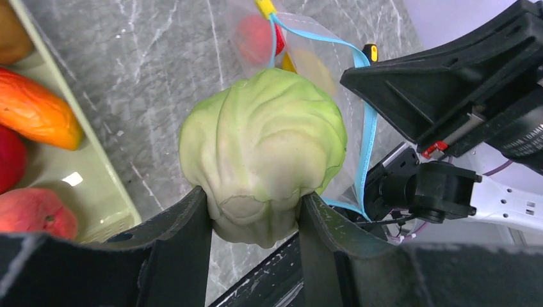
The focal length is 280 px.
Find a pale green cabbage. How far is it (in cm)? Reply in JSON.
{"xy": [264, 146], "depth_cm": 11.1}
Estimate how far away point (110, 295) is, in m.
0.052
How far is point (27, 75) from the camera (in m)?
0.300
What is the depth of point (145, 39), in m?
0.356
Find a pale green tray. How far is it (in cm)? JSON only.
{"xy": [95, 185], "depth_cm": 32.4}
